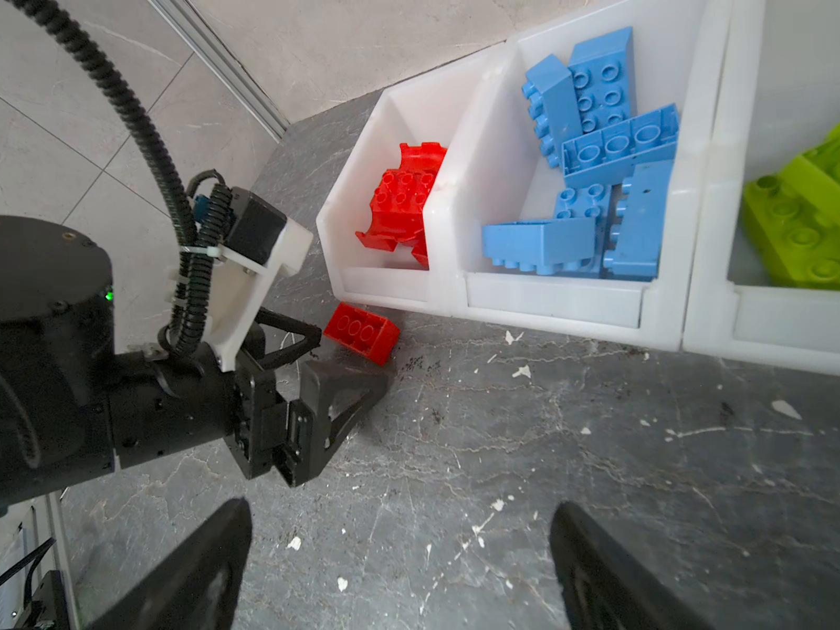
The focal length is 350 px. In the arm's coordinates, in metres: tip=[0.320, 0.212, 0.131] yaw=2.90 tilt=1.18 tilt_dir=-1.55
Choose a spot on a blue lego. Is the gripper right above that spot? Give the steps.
Blue lego: at (550, 93)
Where the gripper would land: (525, 549)
Gap right in the image ≈ 0.086 m
Gap up in the image ≈ 0.219 m
Image right, in the arm's axes = (cos(yaw), sin(yaw)) = (cos(2.90), sin(2.90)) = (-0.971, 0.239)
Image up, in the arm's axes = (-sin(yaw), cos(yaw)) = (-0.239, -0.971)
Move = gap right × image right + gap up × image up = 0.086 × (-0.971, 0.239) + 0.219 × (-0.239, -0.971) = (-0.136, -0.192) m
New position = tip + move = (0.320, 0.212) + (-0.136, -0.192) = (0.184, 0.020) m
Distance to move = √((-0.136)² + (-0.192)²) = 0.235 m
Lined up (within 0.02 m)? 0.235 ≥ 0.02, so no
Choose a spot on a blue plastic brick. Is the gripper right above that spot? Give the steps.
Blue plastic brick: at (603, 55)
Where the gripper would land: (525, 549)
Gap right in the image ≈ 0.117 m
Gap up in the image ≈ 0.220 m
Image right, in the arm's axes = (cos(yaw), sin(yaw)) = (cos(2.90), sin(2.90)) = (-0.971, 0.239)
Image up, in the arm's axes = (-sin(yaw), cos(yaw)) = (-0.239, -0.971)
Move = gap right × image right + gap up × image up = 0.117 × (-0.971, 0.239) + 0.220 × (-0.239, -0.971) = (-0.166, -0.186) m
New position = tip + move = (0.320, 0.212) + (-0.166, -0.186) = (0.154, 0.026) m
Distance to move = √((-0.166)² + (-0.186)²) = 0.249 m
Lined up (within 0.02 m)? 0.249 ≥ 0.02, so no
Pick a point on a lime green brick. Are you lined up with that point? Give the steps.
Lime green brick: at (809, 254)
Where the gripper would land: (525, 549)
Gap right in the image ≈ 0.147 m
Gap up in the image ≈ 0.089 m
Image right, in the arm's axes = (cos(yaw), sin(yaw)) = (cos(2.90), sin(2.90)) = (-0.971, 0.239)
Image up, in the arm's axes = (-sin(yaw), cos(yaw)) = (-0.239, -0.971)
Move = gap right × image right + gap up × image up = 0.147 × (-0.971, 0.239) + 0.089 × (-0.239, -0.971) = (-0.164, -0.051) m
New position = tip + move = (0.320, 0.212) + (-0.164, -0.051) = (0.156, 0.161) m
Distance to move = √((-0.164)² + (-0.051)²) = 0.172 m
Lined up (within 0.02 m)? 0.172 ≥ 0.02, so no
